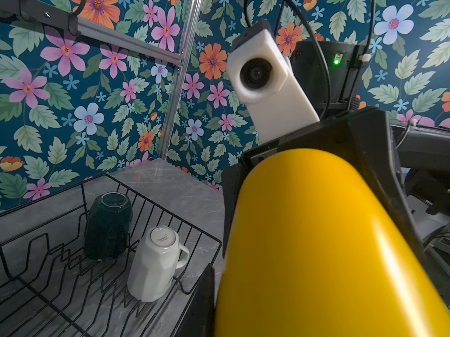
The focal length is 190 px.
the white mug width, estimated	8.0 cm.
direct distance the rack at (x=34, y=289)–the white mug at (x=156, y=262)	21.6 cm.
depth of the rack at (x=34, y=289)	32.8 cm.
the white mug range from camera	32.7 cm.
